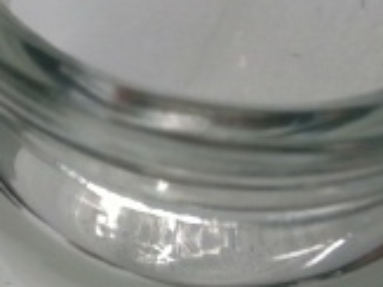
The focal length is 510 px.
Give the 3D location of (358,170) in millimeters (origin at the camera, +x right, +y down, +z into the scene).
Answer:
(24, 4, 77)

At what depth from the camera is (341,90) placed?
0.235 metres

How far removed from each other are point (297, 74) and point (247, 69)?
2.3cm

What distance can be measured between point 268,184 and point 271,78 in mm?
166

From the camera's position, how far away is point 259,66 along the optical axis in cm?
23.9

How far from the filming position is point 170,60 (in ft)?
0.781

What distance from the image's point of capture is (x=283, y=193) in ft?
0.253

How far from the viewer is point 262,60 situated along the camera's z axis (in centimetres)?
24.1

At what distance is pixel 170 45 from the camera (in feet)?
0.793

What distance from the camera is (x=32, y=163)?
0.078 m

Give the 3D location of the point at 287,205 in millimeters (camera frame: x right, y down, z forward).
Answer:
(14, 9, 78)

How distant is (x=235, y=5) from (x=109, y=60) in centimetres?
7.1

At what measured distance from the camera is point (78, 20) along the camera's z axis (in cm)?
24.0

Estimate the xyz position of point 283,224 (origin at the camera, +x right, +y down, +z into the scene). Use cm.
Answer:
(1.4, 1.2, 7.9)

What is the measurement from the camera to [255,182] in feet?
0.251
